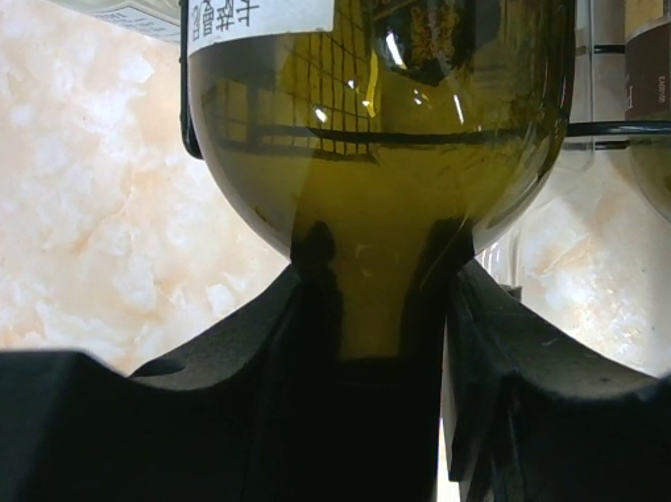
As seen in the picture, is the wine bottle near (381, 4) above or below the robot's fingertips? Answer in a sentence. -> In the picture, the wine bottle near (381, 4) is above the robot's fingertips.
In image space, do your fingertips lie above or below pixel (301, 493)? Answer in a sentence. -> The fingertips appear above pixel (301, 493) in the frame.
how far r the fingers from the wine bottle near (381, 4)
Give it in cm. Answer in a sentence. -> The gap is 8.0 cm.
